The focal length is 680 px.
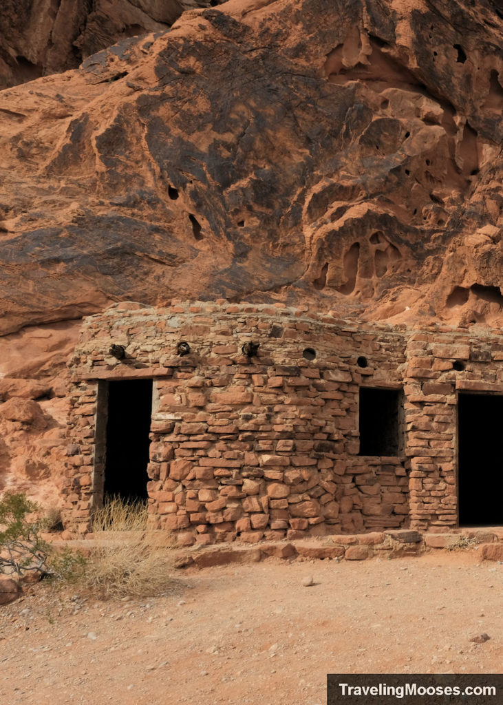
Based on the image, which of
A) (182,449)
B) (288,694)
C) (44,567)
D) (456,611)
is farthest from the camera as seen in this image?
(182,449)

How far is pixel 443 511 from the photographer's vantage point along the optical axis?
9680 mm

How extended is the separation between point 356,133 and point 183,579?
13148 millimetres

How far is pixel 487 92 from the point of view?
18.4 metres

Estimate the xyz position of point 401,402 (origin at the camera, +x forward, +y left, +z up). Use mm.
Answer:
(10195, -2238, -744)

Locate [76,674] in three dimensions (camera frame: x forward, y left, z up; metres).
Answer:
(5.27, 1.35, -2.48)

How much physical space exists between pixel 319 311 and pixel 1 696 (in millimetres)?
12187

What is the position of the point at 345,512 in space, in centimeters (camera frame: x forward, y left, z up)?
(945, -130, -221)

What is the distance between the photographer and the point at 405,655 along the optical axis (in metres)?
5.13

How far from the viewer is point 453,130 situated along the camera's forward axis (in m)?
18.2

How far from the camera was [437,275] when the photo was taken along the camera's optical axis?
55.1 ft

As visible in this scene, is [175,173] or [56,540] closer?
[56,540]

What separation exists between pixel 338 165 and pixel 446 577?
11.8 m

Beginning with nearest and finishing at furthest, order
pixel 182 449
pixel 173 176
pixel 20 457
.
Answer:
pixel 182 449
pixel 20 457
pixel 173 176

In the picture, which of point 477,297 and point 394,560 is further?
point 477,297

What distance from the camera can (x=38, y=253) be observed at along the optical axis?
51.2 ft

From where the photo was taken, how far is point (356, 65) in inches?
705

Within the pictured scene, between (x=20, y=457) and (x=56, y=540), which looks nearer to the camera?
(x=56, y=540)

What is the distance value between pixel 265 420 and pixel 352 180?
9631 mm

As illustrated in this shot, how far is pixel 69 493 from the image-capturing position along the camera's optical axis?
9.69m

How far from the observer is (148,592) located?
705cm

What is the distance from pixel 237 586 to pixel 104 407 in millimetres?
3597

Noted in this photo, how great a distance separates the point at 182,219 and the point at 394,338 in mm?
7848
